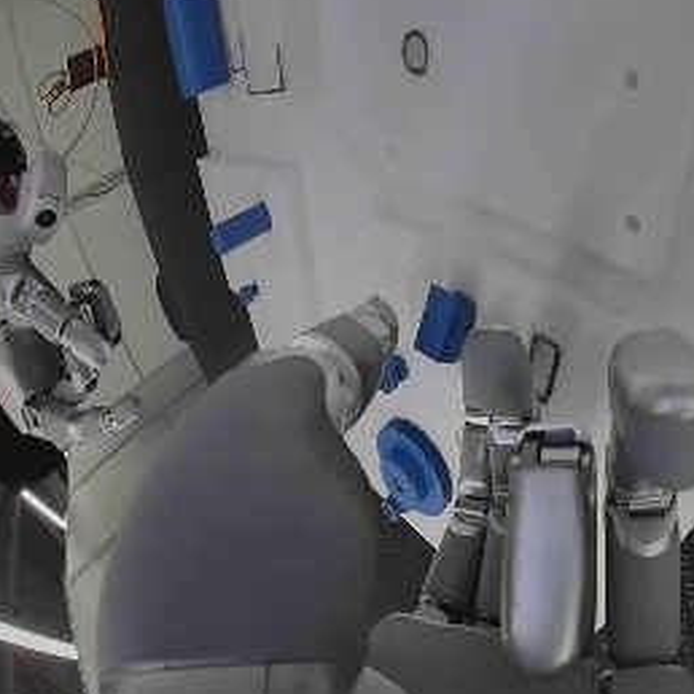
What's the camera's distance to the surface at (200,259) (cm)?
It's about 47.3 cm away.
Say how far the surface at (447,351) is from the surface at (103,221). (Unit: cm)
139.7 cm
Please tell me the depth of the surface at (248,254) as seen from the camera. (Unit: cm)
Looks like 26.9 cm.
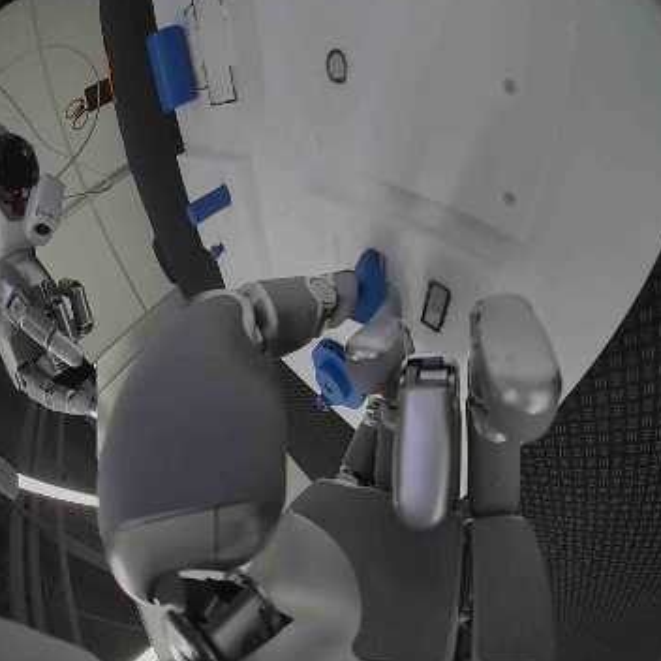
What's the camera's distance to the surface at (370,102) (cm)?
It's about 8.6 cm away.
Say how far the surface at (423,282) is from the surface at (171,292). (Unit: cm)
175.7 cm
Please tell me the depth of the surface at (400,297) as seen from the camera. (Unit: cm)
Looks like 12.8 cm.
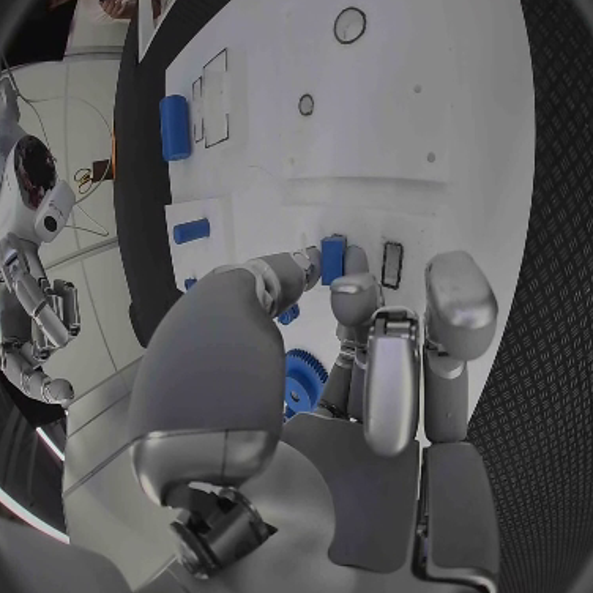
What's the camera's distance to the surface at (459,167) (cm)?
It's about 8.1 cm away.
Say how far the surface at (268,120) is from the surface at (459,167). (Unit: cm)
13.1 cm
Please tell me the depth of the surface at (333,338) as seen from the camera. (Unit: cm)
Looks like 16.1 cm.
